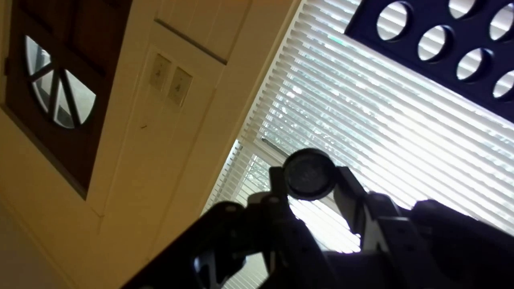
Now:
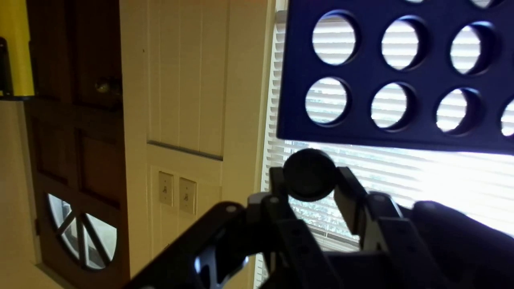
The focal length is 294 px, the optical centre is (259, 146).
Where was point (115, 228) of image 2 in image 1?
[94, 94]
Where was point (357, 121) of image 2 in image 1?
[405, 45]
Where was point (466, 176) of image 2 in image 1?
[426, 149]
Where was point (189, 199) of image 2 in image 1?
[180, 90]
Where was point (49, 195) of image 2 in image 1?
[28, 38]
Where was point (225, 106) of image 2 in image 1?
[247, 12]
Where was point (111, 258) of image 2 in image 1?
[82, 121]
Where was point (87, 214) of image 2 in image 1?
[67, 71]
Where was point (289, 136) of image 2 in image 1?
[356, 37]
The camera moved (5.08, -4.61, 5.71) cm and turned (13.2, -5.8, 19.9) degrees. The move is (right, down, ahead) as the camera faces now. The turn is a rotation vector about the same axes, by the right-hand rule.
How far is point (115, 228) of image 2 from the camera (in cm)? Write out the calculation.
Same point in image 1: (94, 94)
Lens distortion: small
Without the rotation = (94, 94) rotated by (-13.2, 5.8, -19.9) degrees = (134, 213)
Disparity in x = 134 - 115 = 19 px
Pixels from centre = 134 - 259 = -125 px
Depth = (focal length · move right - pixels from centre · move ahead) / disparity = (294 · 5.08 - (-125) · 5.71) / 19 = (1493.52 - (-713.75)) / 19 = 2207.27 / 19 = 116.2 cm
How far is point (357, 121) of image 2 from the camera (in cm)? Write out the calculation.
Same point in image 1: (405, 45)
Lens distortion: small
Without the rotation = (405, 45) rotated by (-13.2, 5.8, -19.9) degrees = (400, 65)
Disparity in y = 65 - 121 = -56 px
Pixels from centre = 65 - 146 = -81 px
Depth = (focal length · move down - pixels from centre · move ahead) / disparity = (294 · (-4.61) - (-81) · 5.71) / (-56) = (-1355.34 - (-462.51)) / (-56) = -892.83 / (-56) = 15.9 cm
